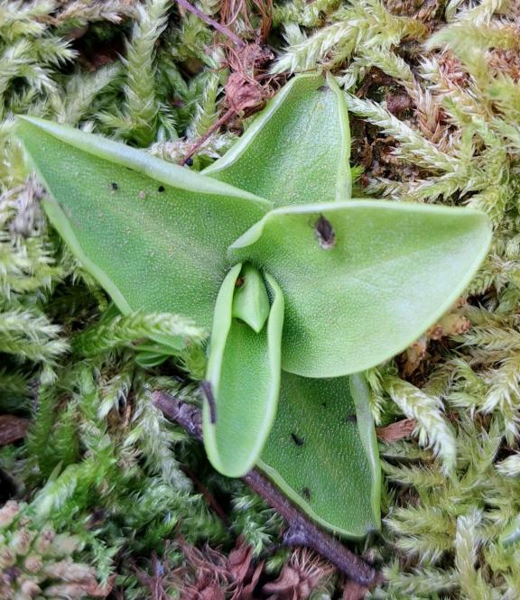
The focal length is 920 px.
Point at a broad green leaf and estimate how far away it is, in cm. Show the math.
Location: (363, 276)
Edge pixels: (283, 296), (487, 244)
Apparent size = √((487 - 283)² + (296 - 244)²) = 211 px
Real size ≈ 2.7 cm
Depth = focal length × real size / apparent size = 920 × 2.7 / 211 = 11.8 cm
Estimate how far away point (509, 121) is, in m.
0.133
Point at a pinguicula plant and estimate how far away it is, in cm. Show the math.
Location: (270, 283)
Edge pixels: (32, 117), (378, 521)
Apparent size = √((378 - 32)² + (521 - 117)²) = 532 px
Real size ≈ 7.1 cm
Depth = focal length × real size / apparent size = 920 × 7.1 / 532 = 12.3 cm
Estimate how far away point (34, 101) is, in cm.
14.2
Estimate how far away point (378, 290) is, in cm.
11.8
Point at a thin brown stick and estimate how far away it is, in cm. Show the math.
Location: (279, 502)
Edge pixels: (154, 392), (373, 585)
Apparent size = √((373 - 154)² + (585 - 392)²) = 292 px
Real size ≈ 4.2 cm
Depth = focal length × real size / apparent size = 920 × 4.2 / 292 = 13.2 cm
